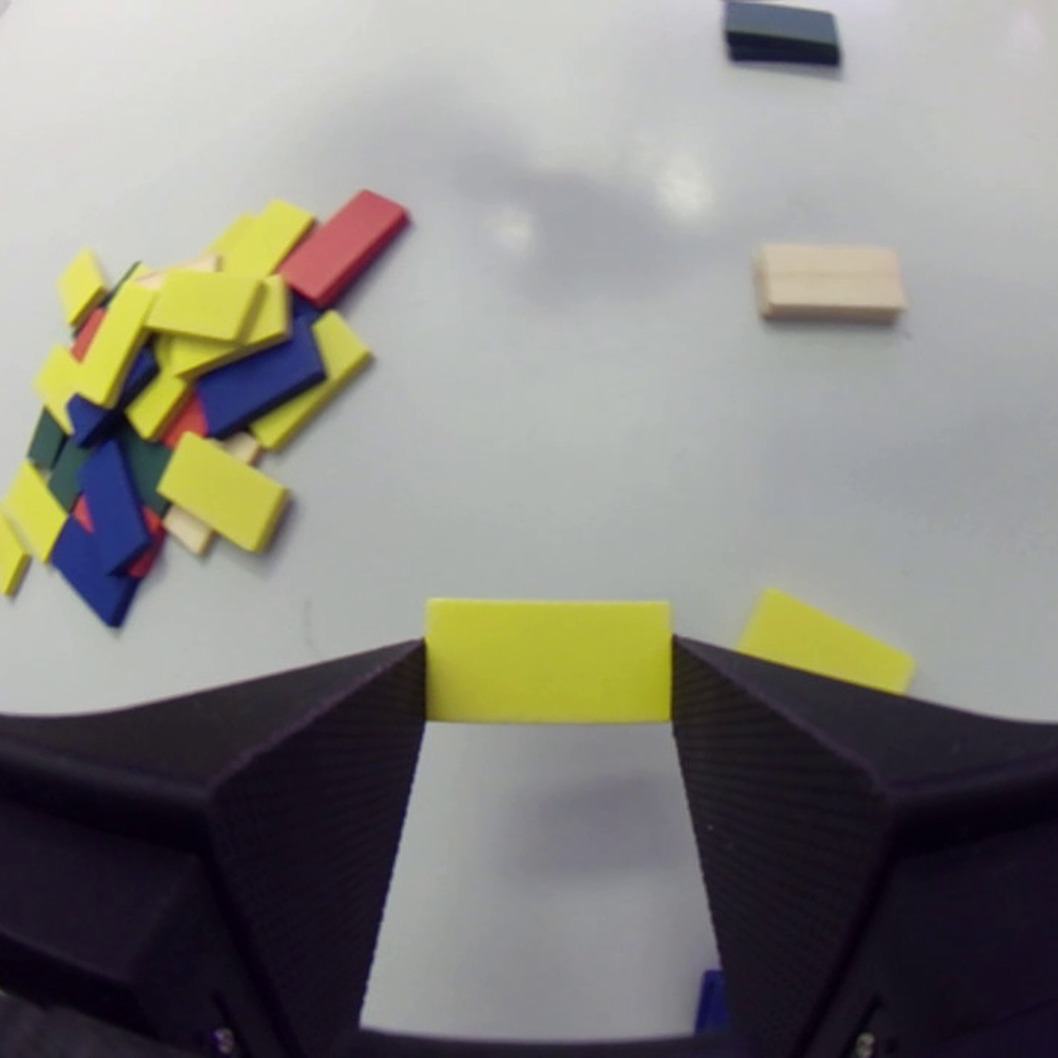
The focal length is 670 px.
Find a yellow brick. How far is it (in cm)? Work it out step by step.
Location: (537, 663)
Opposite edges: (548, 601), (548, 722)
Apparent size = 722 - 601 = 121 px
Real size ≈ 2.6 cm
Depth = focal length × real size / apparent size = 670 × 2.6 / 121 = 14.4 cm
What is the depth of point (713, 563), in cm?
16.0
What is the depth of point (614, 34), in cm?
20.7
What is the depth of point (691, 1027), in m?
0.13
